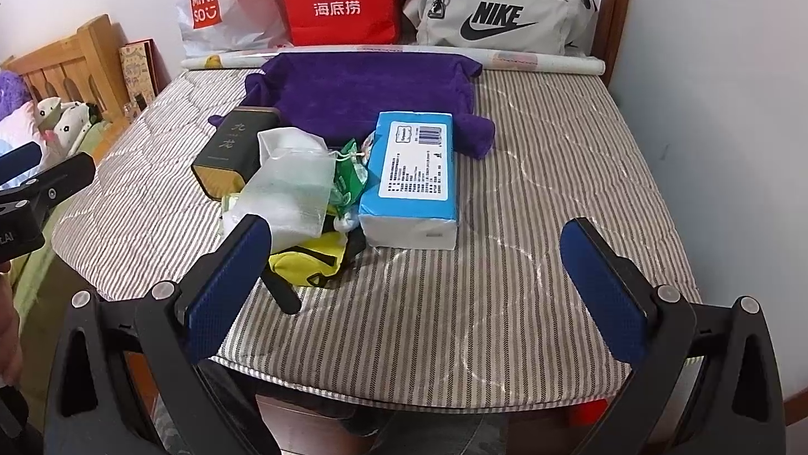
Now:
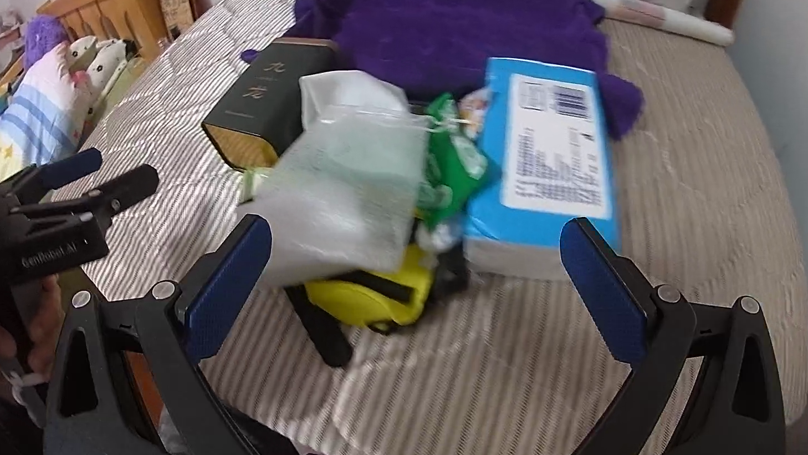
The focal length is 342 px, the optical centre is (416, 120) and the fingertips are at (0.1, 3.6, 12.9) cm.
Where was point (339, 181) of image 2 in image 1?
[283, 194]
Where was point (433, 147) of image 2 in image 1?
[340, 170]
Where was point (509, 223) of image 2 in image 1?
[383, 206]
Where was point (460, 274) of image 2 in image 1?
[359, 241]
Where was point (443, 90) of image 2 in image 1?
[351, 138]
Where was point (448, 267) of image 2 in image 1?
[354, 242]
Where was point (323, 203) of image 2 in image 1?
[275, 205]
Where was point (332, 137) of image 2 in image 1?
[278, 167]
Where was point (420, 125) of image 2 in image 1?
[332, 157]
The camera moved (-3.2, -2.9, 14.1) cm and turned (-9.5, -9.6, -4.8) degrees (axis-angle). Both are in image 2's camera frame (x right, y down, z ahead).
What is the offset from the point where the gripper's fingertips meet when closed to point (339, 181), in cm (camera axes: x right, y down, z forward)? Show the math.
In image 1: (283, 194)
Lens distortion: too large to triangulate
Depth ≈ 18.9 cm
Right of the camera ≈ -4.4 cm
Down from the camera ≈ 3.5 cm
Offset = (right, down, depth) - fingertips = (-4.4, 3.5, 18.9) - (0.1, 3.6, 12.9) = (-4.5, -0.1, 6.0) cm
Would closing now pinch that exact spot? no
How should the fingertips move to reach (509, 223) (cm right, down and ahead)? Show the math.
In image 1: (383, 206)
Lens distortion: small
With the camera's turn undone = (383, 206) rotated by (9.5, 9.6, 4.8) degrees = (436, 147)
Shift in y = 147 - 223 = -76 px
Pixels from centre = 147 - 120 = 27 px
Depth = (focal length × move down - pixels from centre × move ahead) / shift = (342 × (-2.9) - 27 × 14.1) / (-76) = (-991.8 - 380.7) / (-76) = -1372.5 / (-76) = 18.1 cm
Right of the camera ≈ 5.2 cm
Down from the camera ≈ 5.7 cm
Offset = (right, down, depth) - fingertips = (5.2, 5.7, 18.1) - (0.1, 3.6, 12.9) = (5.1, 2.1, 5.2) cm
Would closing now pinch that exact spot? no
